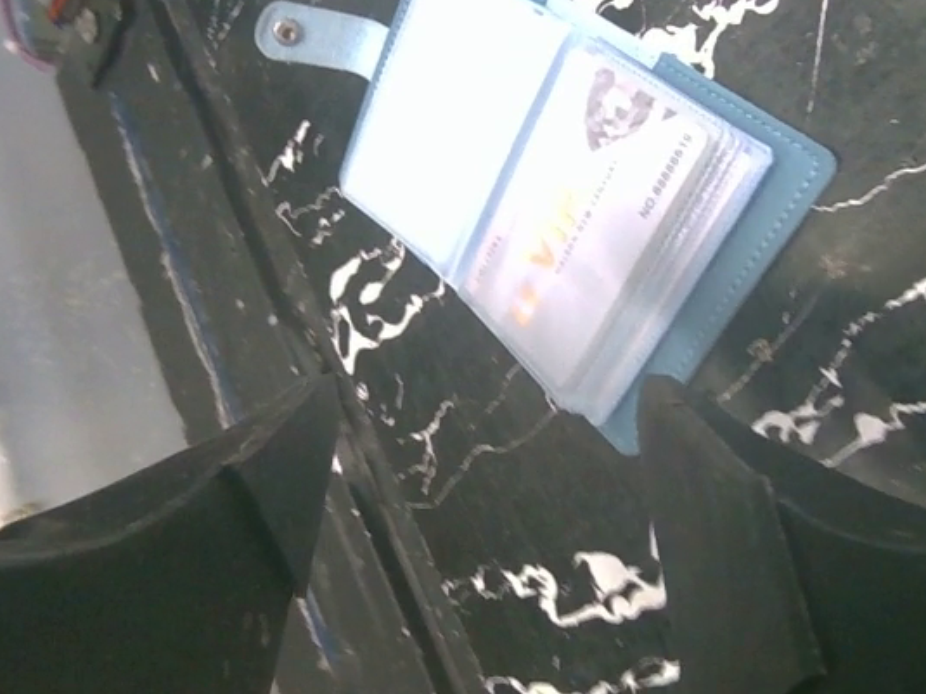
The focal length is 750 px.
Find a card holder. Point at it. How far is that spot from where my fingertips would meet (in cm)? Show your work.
Where the fingertips would meet: at (486, 389), depth ~ 14.9 cm
Card holder: at (599, 191), depth ~ 21.2 cm
Forward = object depth - fingertip depth = 21.2 - 14.9 = 6.3 cm
Right of the fingertips ~ 3.1 cm
Down from the fingertips ~ -4.8 cm
Total distance = sqrt(forward**2 + right**2 + down**2) = sqrt(6.3**2 + 3.1**2 + (-4.8)**2) = 8.5 cm
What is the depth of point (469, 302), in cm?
25.3
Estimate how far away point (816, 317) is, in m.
0.19
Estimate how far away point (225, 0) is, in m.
0.36
